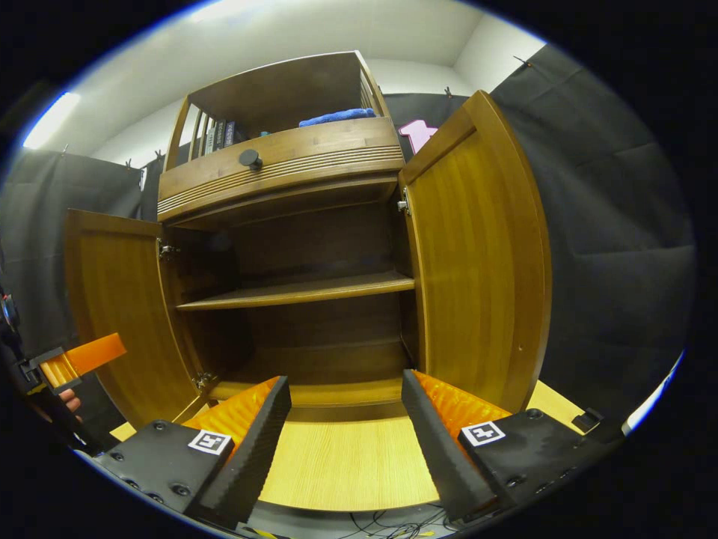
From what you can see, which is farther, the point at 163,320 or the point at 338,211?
the point at 338,211

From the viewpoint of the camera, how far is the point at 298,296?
0.435 meters

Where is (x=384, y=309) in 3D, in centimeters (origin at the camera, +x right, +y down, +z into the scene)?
(9.0, 15.5, 80.8)

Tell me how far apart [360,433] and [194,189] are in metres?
0.719

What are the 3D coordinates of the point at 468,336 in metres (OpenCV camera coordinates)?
(0.129, 0.086, 0.248)

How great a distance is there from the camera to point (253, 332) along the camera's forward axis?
2.725 ft

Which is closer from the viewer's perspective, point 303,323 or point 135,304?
point 135,304

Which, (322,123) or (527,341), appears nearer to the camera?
(527,341)

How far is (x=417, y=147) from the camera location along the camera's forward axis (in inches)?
39.23

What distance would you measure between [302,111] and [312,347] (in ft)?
3.480

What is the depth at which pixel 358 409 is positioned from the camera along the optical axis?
1.643ft

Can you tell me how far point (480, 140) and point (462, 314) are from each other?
0.703ft

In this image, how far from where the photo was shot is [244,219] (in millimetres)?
613

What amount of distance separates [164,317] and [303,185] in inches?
17.71

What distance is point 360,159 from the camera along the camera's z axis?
1.336ft

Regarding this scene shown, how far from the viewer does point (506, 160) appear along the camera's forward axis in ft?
0.446

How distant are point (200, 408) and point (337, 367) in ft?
1.379

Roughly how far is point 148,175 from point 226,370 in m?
1.243

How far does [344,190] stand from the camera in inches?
17.95

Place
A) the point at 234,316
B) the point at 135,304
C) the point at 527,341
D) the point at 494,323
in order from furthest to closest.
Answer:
the point at 234,316 > the point at 135,304 > the point at 494,323 > the point at 527,341

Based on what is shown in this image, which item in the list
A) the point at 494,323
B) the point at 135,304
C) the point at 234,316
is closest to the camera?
the point at 494,323

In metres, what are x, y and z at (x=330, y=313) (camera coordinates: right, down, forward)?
(-0.099, 0.173, 0.817)

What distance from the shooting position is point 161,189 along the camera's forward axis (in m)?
0.423
